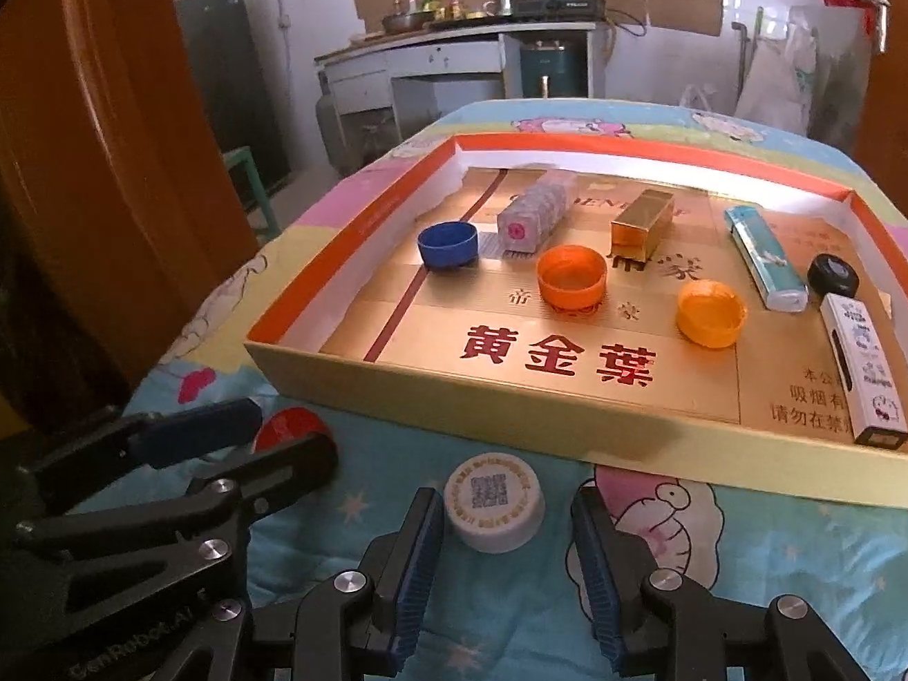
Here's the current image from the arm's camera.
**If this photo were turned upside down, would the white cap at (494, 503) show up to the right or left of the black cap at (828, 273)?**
Right.

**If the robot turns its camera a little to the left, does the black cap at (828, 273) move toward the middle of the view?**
No.

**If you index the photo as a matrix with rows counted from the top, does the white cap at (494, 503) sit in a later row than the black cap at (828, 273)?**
Yes.

